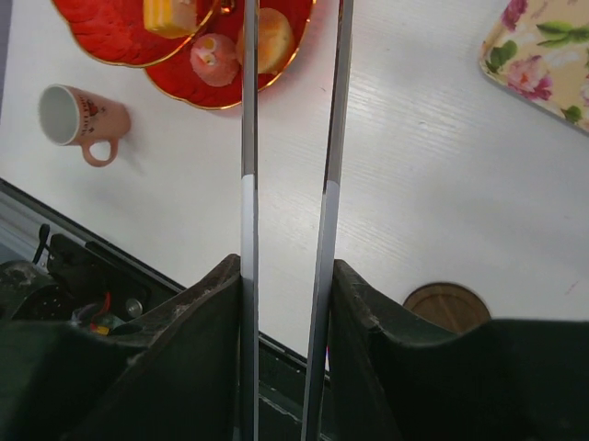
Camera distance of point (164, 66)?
43.0 cm.
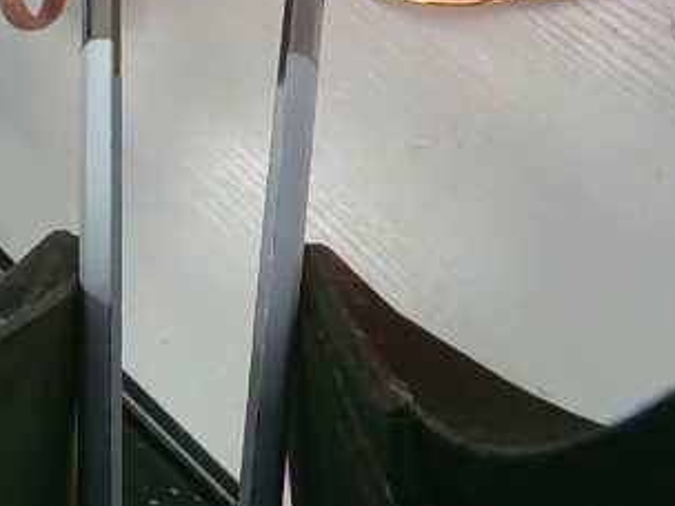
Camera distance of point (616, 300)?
40.8 cm.
